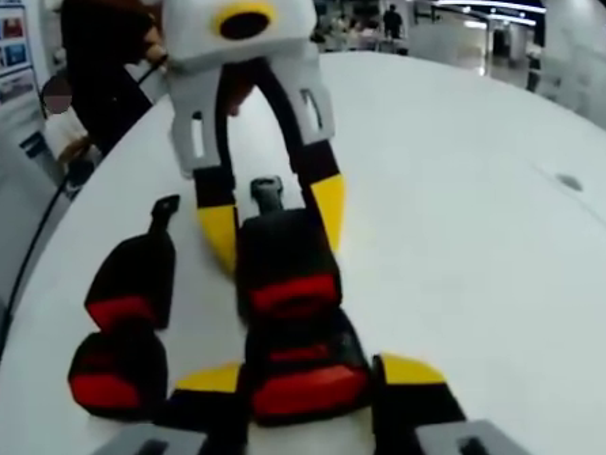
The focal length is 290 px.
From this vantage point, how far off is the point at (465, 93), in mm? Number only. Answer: 520
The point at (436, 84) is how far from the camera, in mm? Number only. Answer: 573
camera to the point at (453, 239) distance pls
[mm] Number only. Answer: 187
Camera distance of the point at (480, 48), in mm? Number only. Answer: 3518
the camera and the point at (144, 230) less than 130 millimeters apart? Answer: no
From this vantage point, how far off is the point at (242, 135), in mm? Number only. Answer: 388
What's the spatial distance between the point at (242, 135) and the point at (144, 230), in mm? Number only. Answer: 214
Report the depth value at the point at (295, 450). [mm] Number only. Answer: 95
